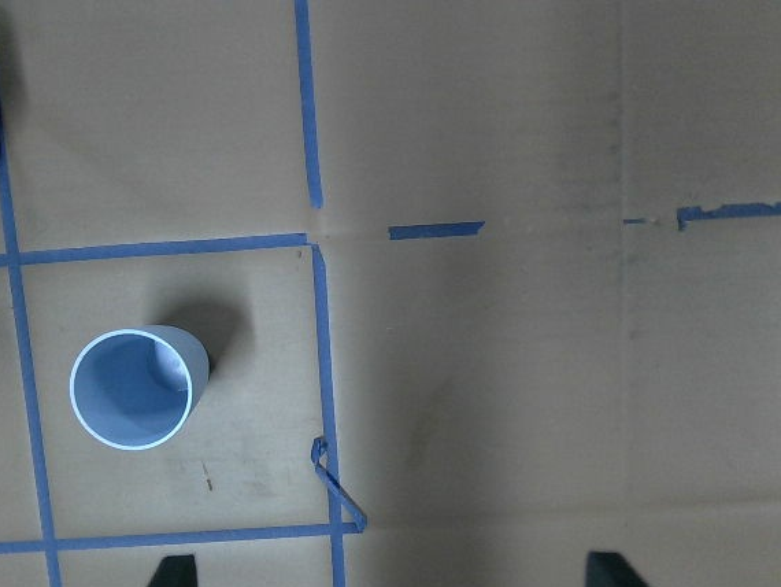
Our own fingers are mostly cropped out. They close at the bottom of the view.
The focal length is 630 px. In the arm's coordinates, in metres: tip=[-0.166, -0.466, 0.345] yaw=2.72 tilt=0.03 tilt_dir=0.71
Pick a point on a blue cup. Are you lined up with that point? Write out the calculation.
Blue cup: at (137, 384)
Going straight down, the gripper lands at: (367, 346)
Offset right in the picture ~ -0.178 m
Offset up in the picture ~ -0.025 m
Picture right, in the arm's axes = (cos(yaw), sin(yaw)) = (cos(2.72), sin(2.72)) = (-0.912, 0.409)
Picture up, in the arm's axes = (-sin(yaw), cos(yaw)) = (-0.409, -0.912)
Move = offset right * picture right + offset up * picture up = -0.178 * (-0.912, 0.409) + (-0.025) * (-0.409, -0.912) = (0.173, -0.050) m
Target = tip + move = (-0.166, -0.466) + (0.173, -0.050) = (0.007, -0.516) m
Distance to move = sqrt(0.173**2 + (-0.050)**2) = 0.180 m
Lined up (within 0.02 m)? 0.180 >= 0.02, so no
